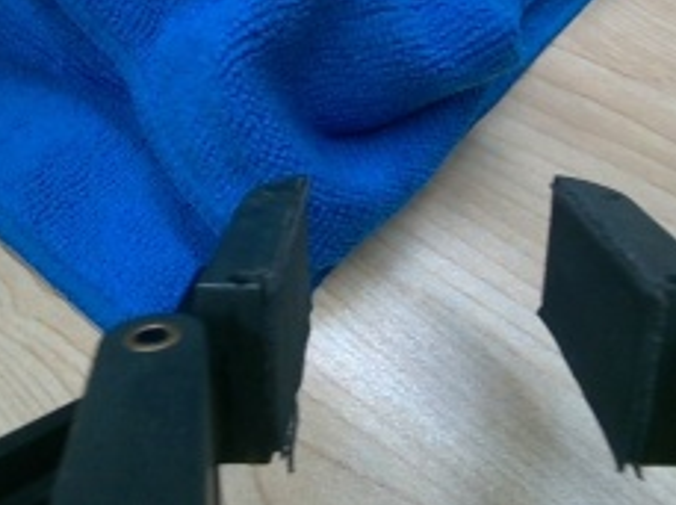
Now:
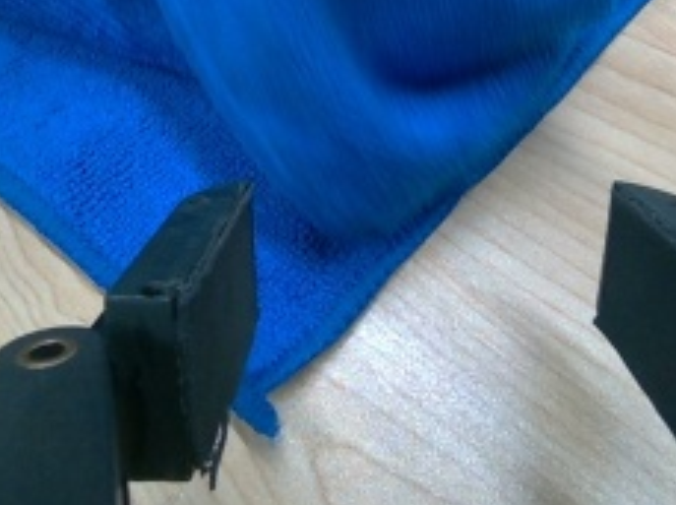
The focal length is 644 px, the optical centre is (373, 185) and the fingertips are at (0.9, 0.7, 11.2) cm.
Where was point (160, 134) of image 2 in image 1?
[115, 146]
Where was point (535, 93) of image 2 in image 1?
[459, 119]
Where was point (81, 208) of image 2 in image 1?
[39, 216]
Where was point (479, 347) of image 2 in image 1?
[420, 348]
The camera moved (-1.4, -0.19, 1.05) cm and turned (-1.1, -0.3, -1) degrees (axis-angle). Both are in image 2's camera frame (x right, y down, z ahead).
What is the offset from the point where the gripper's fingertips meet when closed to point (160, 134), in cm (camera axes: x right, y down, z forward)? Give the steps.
Match in image 1: (115, 146)
Lens distortion: small
Corrected for the turn = (115, 146) rotated by (1.1, 0.3, 1) degrees = (119, 129)
Shift in x = 119 - 160 = -41 px
Pixels from centre = 119 - 373 = -254 px
Depth = (focal length * move right - pixels from centre * move ahead) / shift = (644 * (-1.4) - (-254) * 1.05) / (-41) = (-901.6 - (-266.7)) / (-41) = -634.9 / (-41) = 15.5 cm
Right of the camera = (x - centre x) * depth / focal length = (160 - 373) * 15.5 / 644 = -5.1 cm
Down from the camera = (y - centre y) * depth / focal length = (134 - 185) * 15.5 / 644 = -1.2 cm
Offset = (right, down, depth) - fingertips = (-5.1, -1.2, 15.5) - (0.9, 0.7, 11.2) = (-6.0, -1.9, 4.3) cm
Between the fingers? no
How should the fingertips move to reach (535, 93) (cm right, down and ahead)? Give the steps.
Match in image 1: (459, 119)
Lens distortion: small
Corrected for the turn = (459, 119) rotated by (1.1, 0.3, 1) degrees = (464, 108)
Shift in x = 464 - 535 = -71 px
Pixels from centre = 464 - 373 = 91 px
Depth = (focal length * move right - pixels from centre * move ahead) / shift = (644 * (-1.4) - 91 * 1.05) / (-71) = (-901.6 - 95.55) / (-71) = -997.15 / (-71) = 14.0 cm
Right of the camera = (x - centre x) * depth / focal length = (535 - 373) * 14.0 / 644 = 3.5 cm
Down from the camera = (y - centre y) * depth / focal length = (93 - 185) * 14.0 / 644 = -2.0 cm
Offset = (right, down, depth) - fingertips = (3.5, -2.0, 14.0) - (0.9, 0.7, 11.2) = (2.6, -2.7, 2.8) cm
Between the fingers? no
